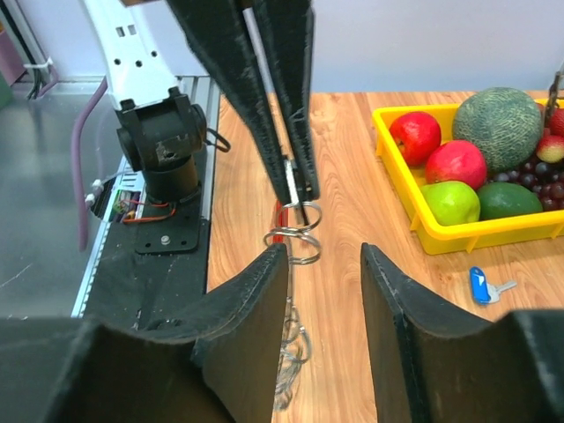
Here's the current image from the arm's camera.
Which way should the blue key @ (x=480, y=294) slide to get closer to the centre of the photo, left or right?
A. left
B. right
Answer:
A
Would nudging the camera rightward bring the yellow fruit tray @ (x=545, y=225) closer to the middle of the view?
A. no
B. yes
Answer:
B
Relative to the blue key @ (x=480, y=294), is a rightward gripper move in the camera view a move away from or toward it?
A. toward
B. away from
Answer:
A
